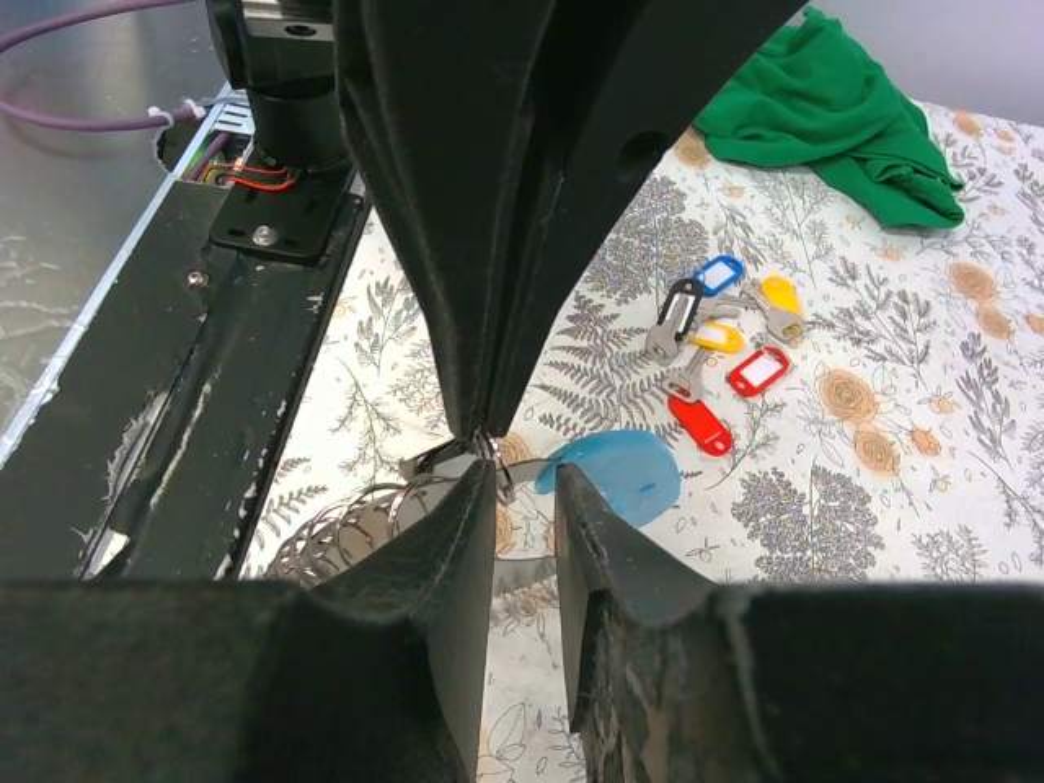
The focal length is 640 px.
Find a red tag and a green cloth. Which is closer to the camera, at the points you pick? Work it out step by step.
Red tag: at (697, 420), depth ≈ 38.6 cm
Green cloth: at (809, 101), depth ≈ 50.5 cm
Comparison: 38.6 < 50.5
Closer to the camera: red tag
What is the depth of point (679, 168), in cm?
51.2
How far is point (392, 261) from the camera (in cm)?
41.8
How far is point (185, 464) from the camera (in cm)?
32.9
